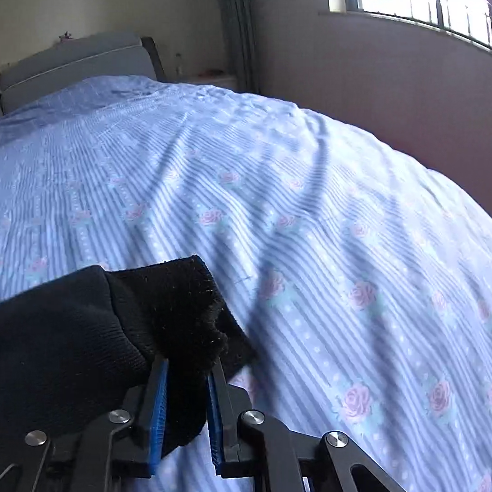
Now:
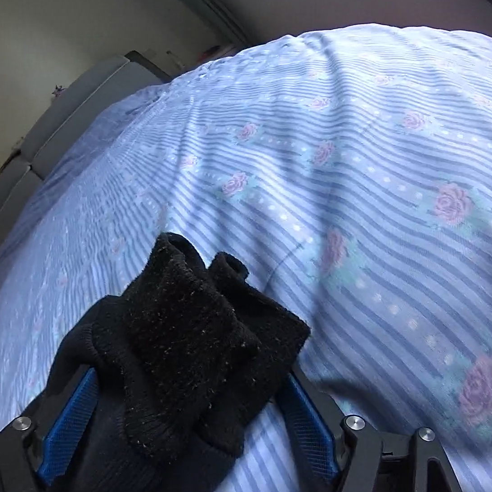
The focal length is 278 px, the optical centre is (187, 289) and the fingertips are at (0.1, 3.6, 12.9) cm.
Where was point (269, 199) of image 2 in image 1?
[235, 238]
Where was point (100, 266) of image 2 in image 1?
[55, 226]
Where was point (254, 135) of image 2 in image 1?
[235, 182]
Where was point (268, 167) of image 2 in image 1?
[240, 214]
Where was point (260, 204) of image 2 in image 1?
[227, 240]
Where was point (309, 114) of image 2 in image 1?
[285, 188]
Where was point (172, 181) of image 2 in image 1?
[151, 184]
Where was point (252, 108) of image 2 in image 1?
[241, 158]
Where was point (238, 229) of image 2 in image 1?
[204, 252]
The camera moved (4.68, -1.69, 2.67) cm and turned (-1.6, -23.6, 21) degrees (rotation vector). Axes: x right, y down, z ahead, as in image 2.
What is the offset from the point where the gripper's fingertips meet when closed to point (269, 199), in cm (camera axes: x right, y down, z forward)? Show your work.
Same point in image 1: (235, 238)
Lens distortion: too large to triangulate
Estimated depth ~ 13.9 cm
Right of the camera ~ 4.4 cm
Down from the camera ~ -4.8 cm
Offset = (right, down, depth) - fingertips = (4.4, -4.8, 13.9) - (0.1, 3.6, 12.9) = (4.3, -8.4, 1.0) cm
Between the fingers? no
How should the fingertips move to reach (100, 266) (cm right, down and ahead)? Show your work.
Same point in image 1: (55, 226)
Lens distortion: too large to triangulate
Estimated depth ~ 24.9 cm
Right of the camera ~ -8.2 cm
Down from the camera ~ -2.2 cm
Offset = (right, down, depth) - fingertips = (-8.2, -2.2, 24.9) - (0.1, 3.6, 12.9) = (-8.3, -5.8, 12.0) cm
Between the fingers? no
